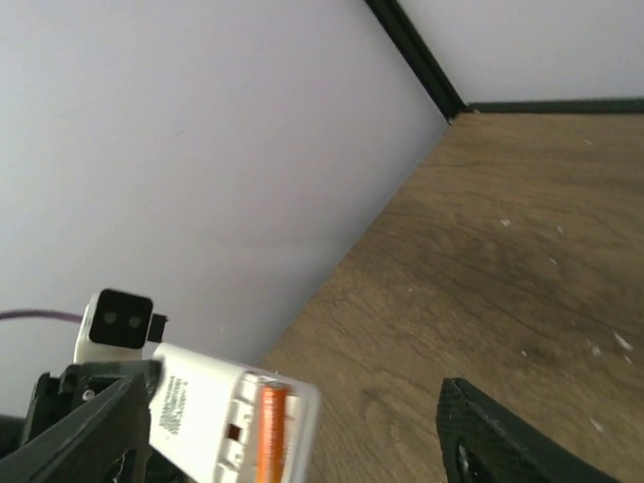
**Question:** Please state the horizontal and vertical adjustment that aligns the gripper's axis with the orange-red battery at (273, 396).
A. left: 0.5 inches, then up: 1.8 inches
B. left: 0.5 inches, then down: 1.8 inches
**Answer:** B

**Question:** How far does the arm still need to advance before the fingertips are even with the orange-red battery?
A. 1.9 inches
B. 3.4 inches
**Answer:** A

